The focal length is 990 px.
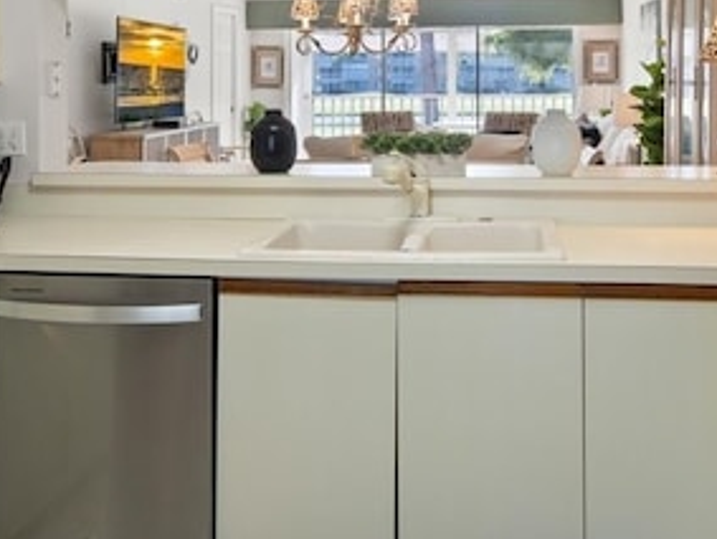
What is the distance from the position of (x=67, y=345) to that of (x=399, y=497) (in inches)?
33.3

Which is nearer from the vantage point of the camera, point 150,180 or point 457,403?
point 457,403

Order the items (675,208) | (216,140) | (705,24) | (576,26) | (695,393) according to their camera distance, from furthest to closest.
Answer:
1. (576,26)
2. (216,140)
3. (705,24)
4. (675,208)
5. (695,393)

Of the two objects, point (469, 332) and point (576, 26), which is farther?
point (576, 26)

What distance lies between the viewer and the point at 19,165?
9.98 ft

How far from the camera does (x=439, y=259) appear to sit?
2.22 m

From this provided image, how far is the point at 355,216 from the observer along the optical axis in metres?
2.88

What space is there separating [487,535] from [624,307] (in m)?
0.61

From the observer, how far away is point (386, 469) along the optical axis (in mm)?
2301

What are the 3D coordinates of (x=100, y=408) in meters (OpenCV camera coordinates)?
(-0.59, 0.32, 2.37)

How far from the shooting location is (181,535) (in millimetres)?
2377

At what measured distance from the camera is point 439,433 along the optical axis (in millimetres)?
2268

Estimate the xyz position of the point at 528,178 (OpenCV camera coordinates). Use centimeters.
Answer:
(50, -27, 283)

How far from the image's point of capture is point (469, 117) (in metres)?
10.1

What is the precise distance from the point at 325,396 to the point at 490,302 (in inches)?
17.2

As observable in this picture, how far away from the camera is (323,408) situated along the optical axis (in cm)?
231

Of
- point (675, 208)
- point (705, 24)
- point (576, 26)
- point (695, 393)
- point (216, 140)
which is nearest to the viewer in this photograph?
point (695, 393)

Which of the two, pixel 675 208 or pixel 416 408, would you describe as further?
pixel 675 208

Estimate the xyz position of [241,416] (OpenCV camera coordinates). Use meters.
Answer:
(-0.26, 0.34, 2.34)

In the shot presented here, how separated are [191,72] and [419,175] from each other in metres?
4.98

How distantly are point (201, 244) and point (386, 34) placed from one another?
7.42m

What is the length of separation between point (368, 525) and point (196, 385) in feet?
1.67

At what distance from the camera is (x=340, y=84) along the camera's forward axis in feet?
32.8
